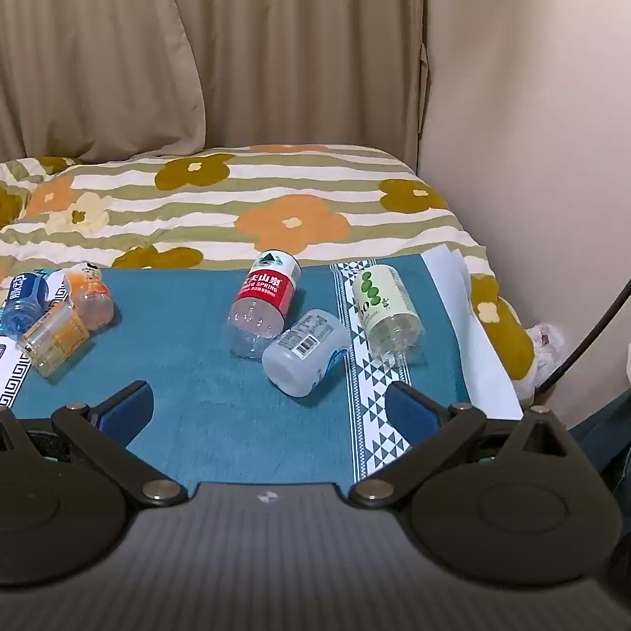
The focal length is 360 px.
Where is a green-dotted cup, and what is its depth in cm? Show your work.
Position in the image: (388, 306)
Edges: (360, 322), (412, 301)
Apparent span = √((412 - 360)² + (322 - 301)²) = 56 px
Actual span ≈ 6.1 cm
Depth = focal length × actual span / apparent span = 360 × 6.1 / 56 = 39.2 cm
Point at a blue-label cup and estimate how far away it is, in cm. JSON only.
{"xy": [26, 301], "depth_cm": 40.3}
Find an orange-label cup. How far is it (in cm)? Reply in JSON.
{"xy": [91, 294], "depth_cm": 41.0}
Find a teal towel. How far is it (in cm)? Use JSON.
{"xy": [203, 389], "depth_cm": 37.3}
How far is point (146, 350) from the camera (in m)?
0.413
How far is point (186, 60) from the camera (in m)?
1.082
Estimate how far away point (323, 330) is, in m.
0.349
